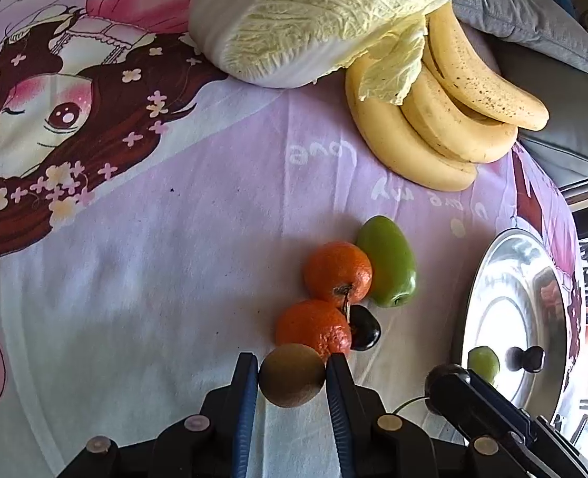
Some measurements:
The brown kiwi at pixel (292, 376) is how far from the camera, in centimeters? about 11.5 cm
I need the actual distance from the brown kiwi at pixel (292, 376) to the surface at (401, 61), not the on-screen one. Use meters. about 0.159 m
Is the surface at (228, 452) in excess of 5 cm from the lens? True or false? true
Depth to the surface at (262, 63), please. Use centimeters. about 17.3 cm
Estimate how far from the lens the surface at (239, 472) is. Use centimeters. about 6.5 cm
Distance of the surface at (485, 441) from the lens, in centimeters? about 6.2 cm
